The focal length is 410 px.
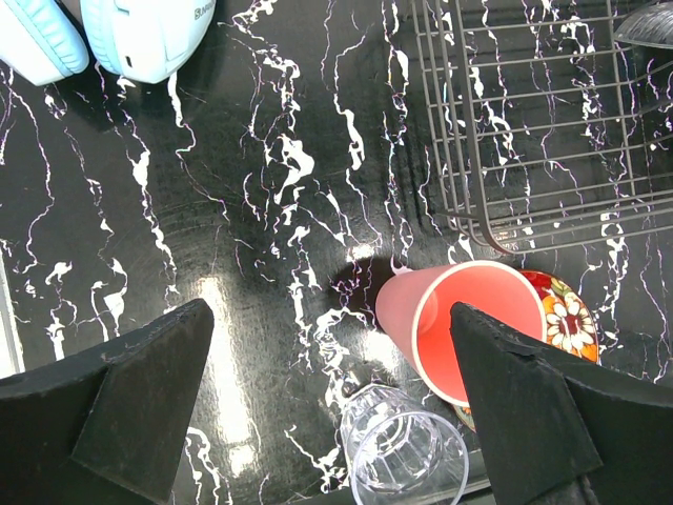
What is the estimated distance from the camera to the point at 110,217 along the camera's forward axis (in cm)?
32.4

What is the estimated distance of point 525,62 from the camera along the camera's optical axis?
38.6cm

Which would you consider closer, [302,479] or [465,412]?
[302,479]

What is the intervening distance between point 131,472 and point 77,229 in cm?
28.7

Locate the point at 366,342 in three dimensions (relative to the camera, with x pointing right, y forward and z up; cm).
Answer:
(2.5, 36.2, -7.6)

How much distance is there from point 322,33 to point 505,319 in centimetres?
27.8

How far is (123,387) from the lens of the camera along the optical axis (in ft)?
0.28

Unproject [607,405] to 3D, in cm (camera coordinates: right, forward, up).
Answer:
(4.3, 6.4, -2.4)

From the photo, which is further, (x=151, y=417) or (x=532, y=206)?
(x=532, y=206)

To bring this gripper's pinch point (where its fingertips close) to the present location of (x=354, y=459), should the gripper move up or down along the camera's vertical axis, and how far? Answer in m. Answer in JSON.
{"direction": "down", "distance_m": 0.114}

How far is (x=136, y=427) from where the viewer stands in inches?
3.64

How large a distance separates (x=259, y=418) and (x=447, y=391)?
17.5 centimetres

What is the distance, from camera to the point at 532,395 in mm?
88

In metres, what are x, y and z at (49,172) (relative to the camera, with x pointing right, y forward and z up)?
(-0.224, 0.316, 0.066)

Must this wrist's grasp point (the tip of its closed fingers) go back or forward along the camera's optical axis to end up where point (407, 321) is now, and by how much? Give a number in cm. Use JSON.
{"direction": "forward", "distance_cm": 10.0}

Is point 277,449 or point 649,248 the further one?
point 649,248

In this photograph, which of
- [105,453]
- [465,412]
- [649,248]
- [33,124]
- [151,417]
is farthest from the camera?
[649,248]

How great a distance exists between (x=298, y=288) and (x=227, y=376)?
0.09 m

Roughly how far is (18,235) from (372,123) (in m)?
0.30

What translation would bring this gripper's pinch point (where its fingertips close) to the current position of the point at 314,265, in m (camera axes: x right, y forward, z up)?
(-0.018, 0.204, 0.011)

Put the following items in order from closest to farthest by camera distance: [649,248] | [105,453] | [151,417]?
1. [105,453]
2. [151,417]
3. [649,248]

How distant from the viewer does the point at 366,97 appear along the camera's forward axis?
1.180ft

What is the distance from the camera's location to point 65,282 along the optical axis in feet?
1.04

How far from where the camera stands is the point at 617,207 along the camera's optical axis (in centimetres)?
40.6

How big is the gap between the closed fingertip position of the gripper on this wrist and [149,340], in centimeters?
6.6

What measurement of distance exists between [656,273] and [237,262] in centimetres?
41.7

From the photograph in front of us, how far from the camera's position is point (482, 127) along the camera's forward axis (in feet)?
1.24
